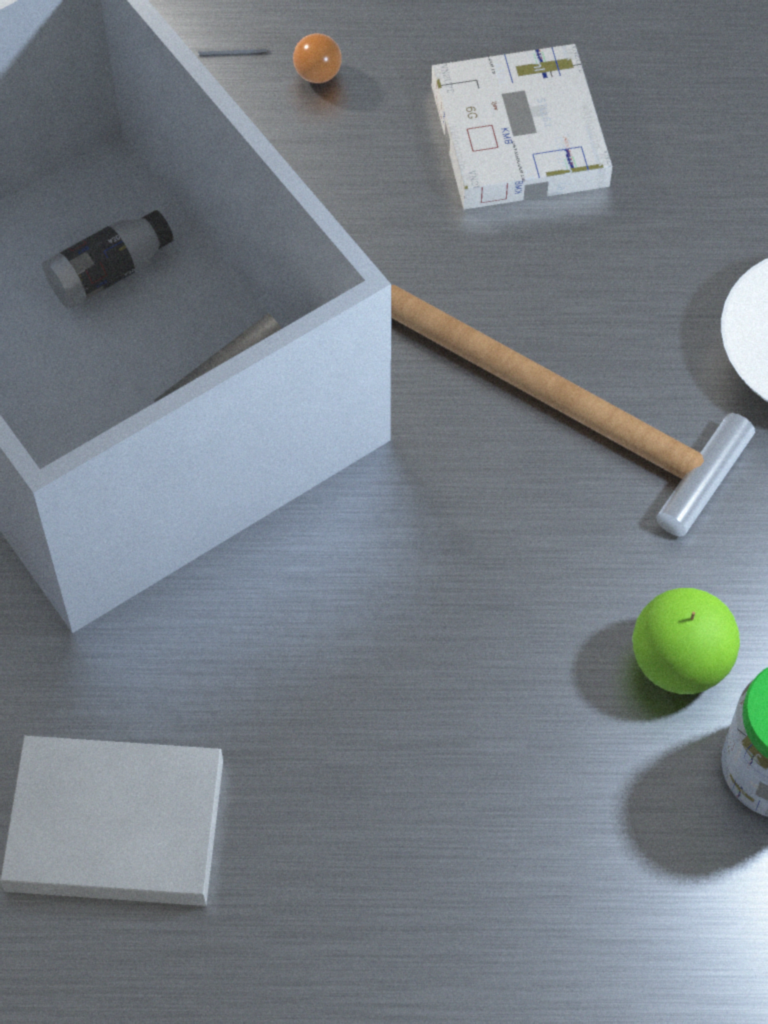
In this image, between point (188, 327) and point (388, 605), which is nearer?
point (388, 605)

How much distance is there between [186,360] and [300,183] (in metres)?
0.24

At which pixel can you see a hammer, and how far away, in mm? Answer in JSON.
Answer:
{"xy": [591, 410], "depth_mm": 1794}

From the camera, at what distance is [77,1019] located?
157.8cm

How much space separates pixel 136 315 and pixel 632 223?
0.43 m

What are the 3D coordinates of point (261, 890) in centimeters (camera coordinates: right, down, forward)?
(-8.9, 27.5, 162.4)

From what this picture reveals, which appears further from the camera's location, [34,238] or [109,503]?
[34,238]

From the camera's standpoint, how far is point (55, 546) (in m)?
1.61

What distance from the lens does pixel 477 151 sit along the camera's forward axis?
1.91m

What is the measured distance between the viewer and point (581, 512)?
1.78m

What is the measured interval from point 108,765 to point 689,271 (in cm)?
65.0

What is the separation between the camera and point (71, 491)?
5.125ft

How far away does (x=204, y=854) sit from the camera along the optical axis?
5.288 feet

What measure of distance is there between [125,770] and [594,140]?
68.7cm

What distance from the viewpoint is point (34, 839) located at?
1.62 metres

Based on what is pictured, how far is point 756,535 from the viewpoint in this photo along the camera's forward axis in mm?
1766

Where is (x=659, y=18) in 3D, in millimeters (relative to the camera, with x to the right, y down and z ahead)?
(249, -446, 2023)
